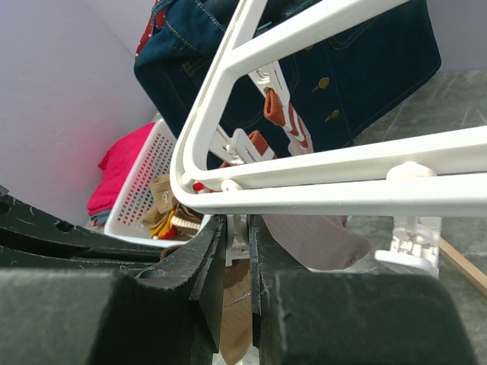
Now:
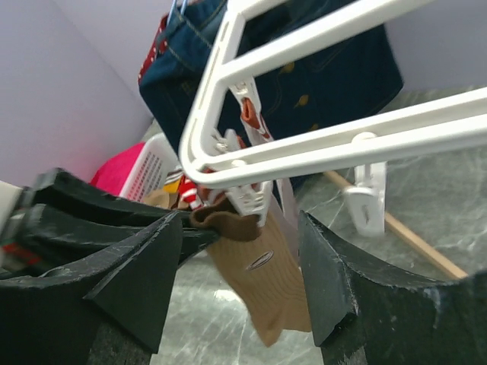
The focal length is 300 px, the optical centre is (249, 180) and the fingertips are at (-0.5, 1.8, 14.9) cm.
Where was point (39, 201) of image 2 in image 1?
out of view
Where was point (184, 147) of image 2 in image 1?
[174, 154]
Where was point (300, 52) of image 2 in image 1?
[322, 31]
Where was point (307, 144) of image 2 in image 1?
[320, 171]
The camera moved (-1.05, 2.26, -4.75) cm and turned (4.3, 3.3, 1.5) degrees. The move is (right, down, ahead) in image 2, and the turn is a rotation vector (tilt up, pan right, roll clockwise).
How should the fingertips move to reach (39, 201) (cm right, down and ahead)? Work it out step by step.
In image 1: out of view, so can't triangulate
Depth by eye: about 18.7 cm
Right of the camera: about -13.3 cm
Down from the camera: about 1.3 cm
From the fingertips = (right, down, depth) - fingertips = (-13.3, 1.3, 18.7) - (-0.5, 1.8, 14.9) = (-12.8, -0.5, 3.8) cm
Is that point where the fingertips would close? no
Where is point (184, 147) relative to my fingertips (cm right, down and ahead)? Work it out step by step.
In image 1: (174, 154)
Lens distortion: small
With the camera's turn undone = (174, 154) rotated by (-4.3, -3.3, -1.5) degrees = (155, 179)
Disparity in y = 179 - 147 = 32 px
Pixels from centre = 179 - 180 = -1 px
Depth = (focal length * move down - pixels from centre * move ahead) / disparity = (300 * 2.26 - (-1) * (-4.75)) / 32 = (678 - 4.75) / 32 = 673.25 / 32 = 21.0 cm
Right of the camera = (x - centre x) * depth / focal length = (184 - 249) * 21.0 / 300 = -4.5 cm
Down from the camera = (y - centre y) * depth / focal length = (147 - 180) * 21.0 / 300 = -2.3 cm
From the fingertips = (right, down, depth) - fingertips = (-4.5, -2.3, 21.0) - (-0.5, 1.8, 14.9) = (-4.0, -4.1, 6.1) cm
Is that point where the fingertips would close? no
